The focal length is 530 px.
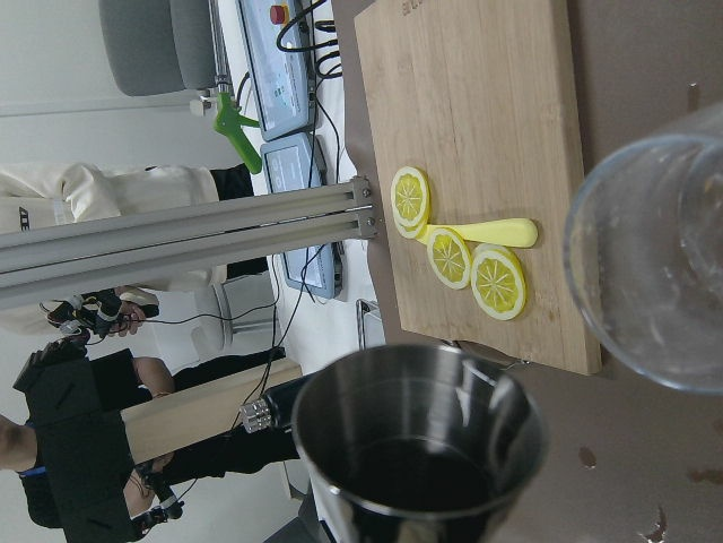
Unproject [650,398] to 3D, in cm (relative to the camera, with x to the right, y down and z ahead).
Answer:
(19.5, 8.4, 35.5)

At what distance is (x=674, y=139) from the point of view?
118 millimetres

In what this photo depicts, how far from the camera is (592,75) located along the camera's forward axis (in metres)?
0.340

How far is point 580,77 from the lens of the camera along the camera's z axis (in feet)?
1.142

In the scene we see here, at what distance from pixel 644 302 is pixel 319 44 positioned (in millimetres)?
646

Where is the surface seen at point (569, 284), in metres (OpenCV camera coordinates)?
(0.059, 0.003, 0.149)

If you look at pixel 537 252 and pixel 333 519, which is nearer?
pixel 333 519

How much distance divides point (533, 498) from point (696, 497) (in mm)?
163

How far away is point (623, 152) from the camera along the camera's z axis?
12.7cm

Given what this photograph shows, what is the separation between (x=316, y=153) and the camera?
2.948 ft

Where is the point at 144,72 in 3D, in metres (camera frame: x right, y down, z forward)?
(-0.820, -0.758, 1.974)

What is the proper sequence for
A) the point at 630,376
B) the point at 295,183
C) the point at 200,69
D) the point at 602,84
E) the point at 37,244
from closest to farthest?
the point at 602,84 < the point at 630,376 < the point at 37,244 < the point at 295,183 < the point at 200,69

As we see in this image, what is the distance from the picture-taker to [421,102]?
0.467 metres

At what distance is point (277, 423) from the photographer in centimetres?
88.2

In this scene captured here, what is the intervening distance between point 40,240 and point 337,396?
35.6 centimetres

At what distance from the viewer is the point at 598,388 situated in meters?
0.390

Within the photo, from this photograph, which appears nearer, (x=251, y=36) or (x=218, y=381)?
(x=251, y=36)

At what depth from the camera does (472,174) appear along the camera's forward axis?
1.416 ft

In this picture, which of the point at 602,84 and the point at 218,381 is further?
the point at 218,381

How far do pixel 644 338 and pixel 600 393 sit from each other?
0.905 feet

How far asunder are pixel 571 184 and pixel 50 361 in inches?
39.33

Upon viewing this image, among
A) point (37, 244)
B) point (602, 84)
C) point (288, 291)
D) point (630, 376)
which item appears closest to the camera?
point (602, 84)

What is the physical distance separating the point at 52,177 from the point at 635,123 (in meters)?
1.381
